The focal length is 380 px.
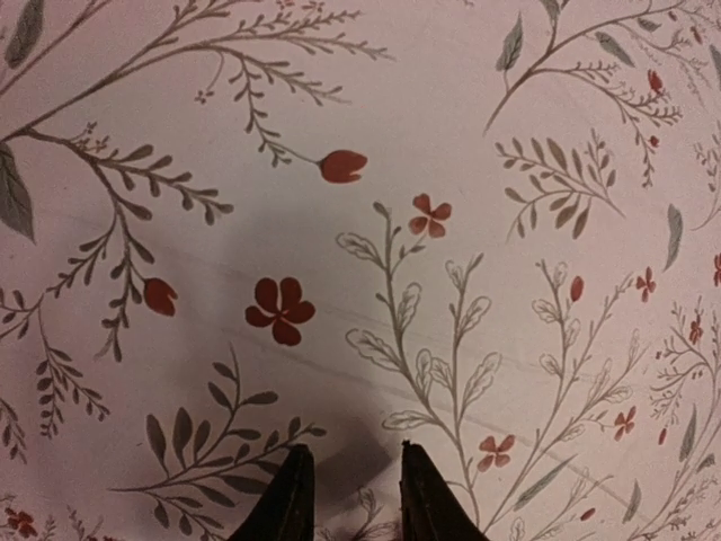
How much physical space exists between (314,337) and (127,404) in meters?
0.06

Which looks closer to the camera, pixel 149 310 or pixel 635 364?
pixel 149 310

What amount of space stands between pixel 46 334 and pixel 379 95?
113 millimetres

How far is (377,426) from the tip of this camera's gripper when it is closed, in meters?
0.01

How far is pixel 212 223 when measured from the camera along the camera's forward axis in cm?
9.0

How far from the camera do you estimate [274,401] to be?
0.09m

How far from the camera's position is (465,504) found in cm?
10.4

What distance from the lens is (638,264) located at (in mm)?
115

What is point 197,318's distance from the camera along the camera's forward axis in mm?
90

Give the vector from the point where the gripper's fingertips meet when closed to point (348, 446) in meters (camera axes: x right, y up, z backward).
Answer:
(-0.003, 0.002, -0.003)

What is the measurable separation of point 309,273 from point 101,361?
6.2 centimetres

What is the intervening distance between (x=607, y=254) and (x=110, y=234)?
0.15m

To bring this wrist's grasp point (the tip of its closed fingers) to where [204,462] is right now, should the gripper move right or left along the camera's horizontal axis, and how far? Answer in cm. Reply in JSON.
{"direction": "left", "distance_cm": 4.2}

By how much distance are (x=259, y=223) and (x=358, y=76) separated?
4.8 cm

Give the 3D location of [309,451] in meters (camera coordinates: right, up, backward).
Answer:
(-0.012, -0.046, -0.088)

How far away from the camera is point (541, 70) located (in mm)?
106

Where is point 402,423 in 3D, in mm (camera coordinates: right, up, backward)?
(13, -44, -100)

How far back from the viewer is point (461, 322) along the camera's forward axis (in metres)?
0.10

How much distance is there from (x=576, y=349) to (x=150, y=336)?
0.13 meters

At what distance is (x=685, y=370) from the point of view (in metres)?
0.12

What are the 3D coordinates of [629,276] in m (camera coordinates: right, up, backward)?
(0.097, -0.004, -0.114)

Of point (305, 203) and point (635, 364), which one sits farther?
point (635, 364)

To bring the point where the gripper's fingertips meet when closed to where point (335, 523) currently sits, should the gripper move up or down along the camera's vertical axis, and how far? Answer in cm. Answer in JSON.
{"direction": "down", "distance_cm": 2.5}

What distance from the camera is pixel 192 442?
8.9 cm
